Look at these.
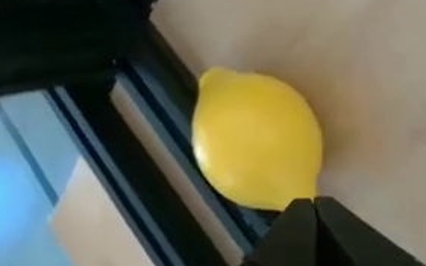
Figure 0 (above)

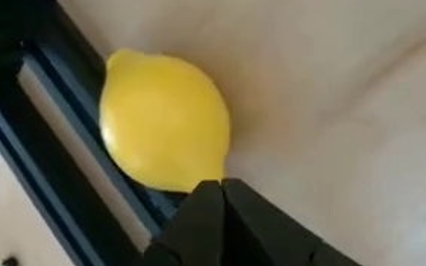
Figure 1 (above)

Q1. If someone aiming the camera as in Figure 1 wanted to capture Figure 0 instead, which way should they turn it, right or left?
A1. Left

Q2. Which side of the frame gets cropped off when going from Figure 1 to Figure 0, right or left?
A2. Right

